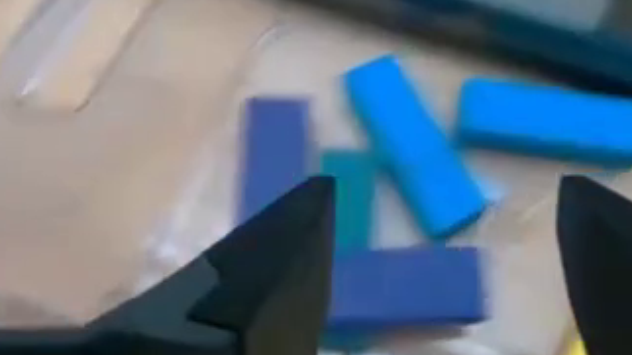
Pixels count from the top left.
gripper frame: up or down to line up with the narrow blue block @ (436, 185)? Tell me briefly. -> You'd move down.
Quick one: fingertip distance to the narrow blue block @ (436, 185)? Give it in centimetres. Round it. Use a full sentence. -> Right now, the narrow blue block @ (436, 185) is 13 cm from the gripper tips.
